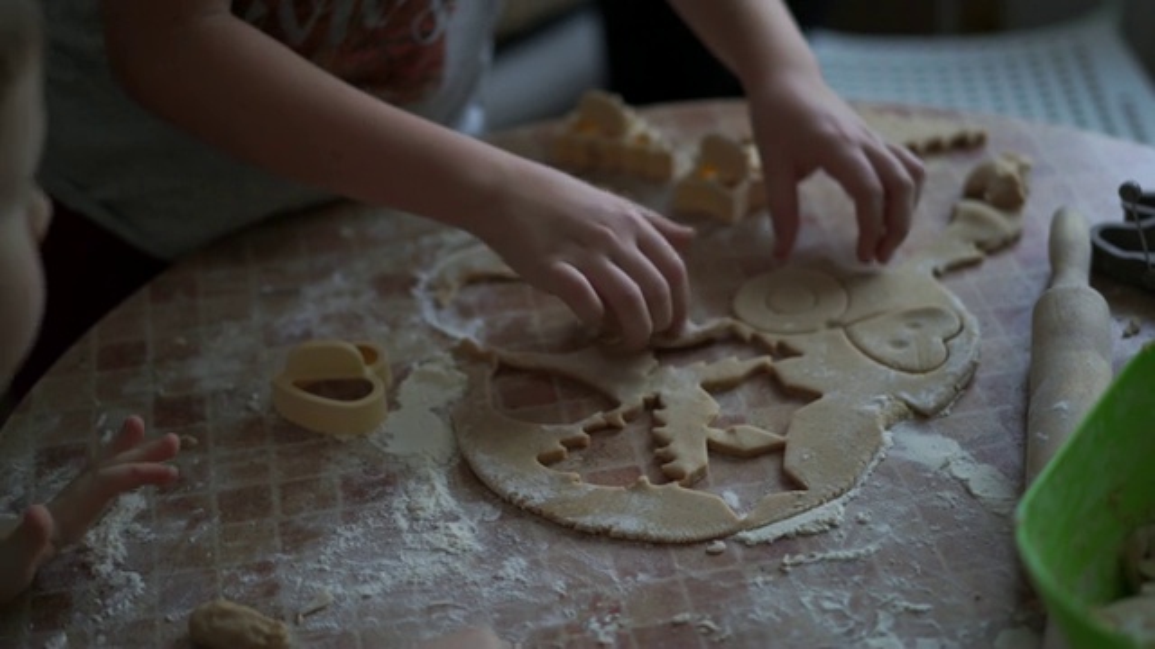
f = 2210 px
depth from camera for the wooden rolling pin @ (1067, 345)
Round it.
about 5 ft
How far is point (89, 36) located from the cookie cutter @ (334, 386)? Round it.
about 1 ft
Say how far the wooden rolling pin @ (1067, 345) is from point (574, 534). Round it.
about 1 ft
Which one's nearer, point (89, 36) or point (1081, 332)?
point (1081, 332)
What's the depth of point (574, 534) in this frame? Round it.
about 4 ft
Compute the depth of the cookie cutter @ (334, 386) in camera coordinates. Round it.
about 5 ft
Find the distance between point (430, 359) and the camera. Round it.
about 5 ft
